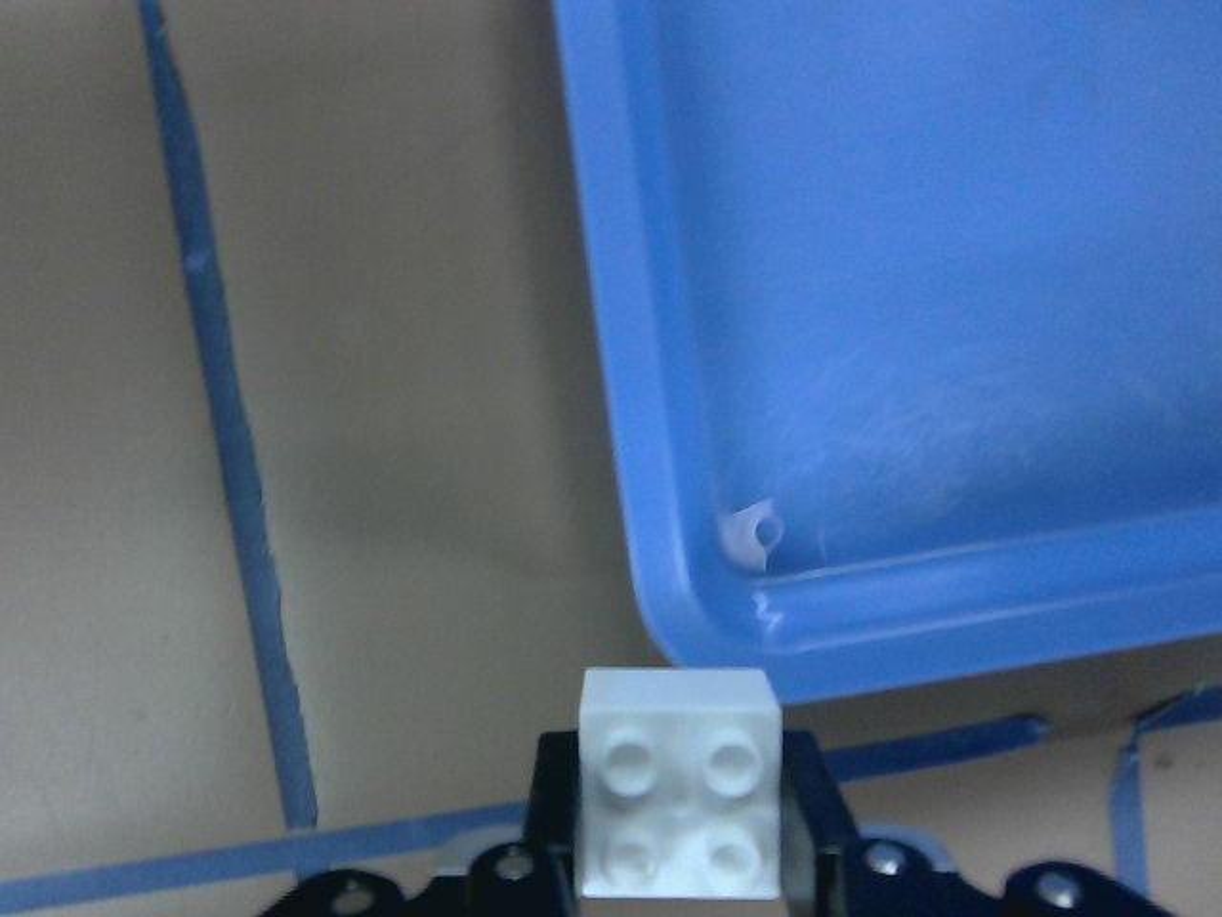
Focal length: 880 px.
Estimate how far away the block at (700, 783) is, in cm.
14.4
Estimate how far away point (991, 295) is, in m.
0.251
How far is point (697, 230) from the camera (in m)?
0.249
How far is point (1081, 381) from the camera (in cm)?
25.4
